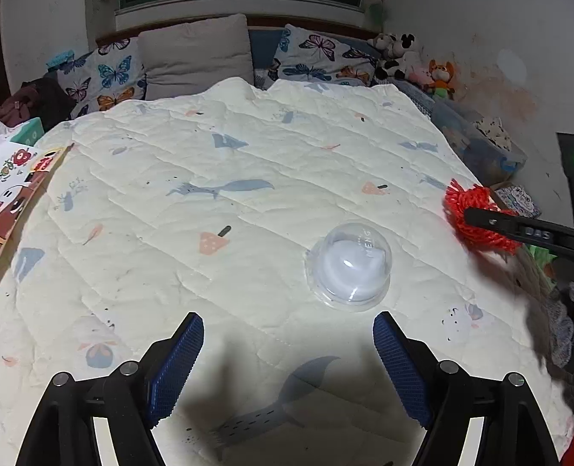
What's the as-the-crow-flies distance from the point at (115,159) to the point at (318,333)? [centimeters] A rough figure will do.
Looks like 31 cm.

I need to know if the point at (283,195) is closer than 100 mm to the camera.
nope

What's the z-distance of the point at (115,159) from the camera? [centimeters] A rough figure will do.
Roughly 27 cm.

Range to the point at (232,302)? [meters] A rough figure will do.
It's about 0.17 m away.

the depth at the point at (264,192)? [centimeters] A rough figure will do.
The depth is 25 cm.

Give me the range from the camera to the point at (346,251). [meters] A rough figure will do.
Estimated at 0.21 m.

